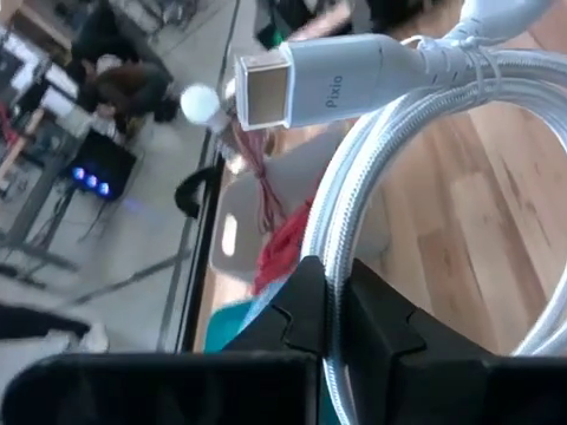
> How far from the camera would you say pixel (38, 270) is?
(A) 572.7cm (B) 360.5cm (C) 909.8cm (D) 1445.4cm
(B) 360.5cm
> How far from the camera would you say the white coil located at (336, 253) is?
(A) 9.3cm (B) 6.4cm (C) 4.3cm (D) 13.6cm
(A) 9.3cm
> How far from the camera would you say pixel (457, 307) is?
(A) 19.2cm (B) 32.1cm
(B) 32.1cm
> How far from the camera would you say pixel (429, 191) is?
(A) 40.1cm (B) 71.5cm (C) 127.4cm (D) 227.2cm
(A) 40.1cm
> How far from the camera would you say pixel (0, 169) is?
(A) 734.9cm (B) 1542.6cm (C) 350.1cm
(C) 350.1cm
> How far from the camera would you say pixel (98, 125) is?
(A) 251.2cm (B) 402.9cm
(B) 402.9cm
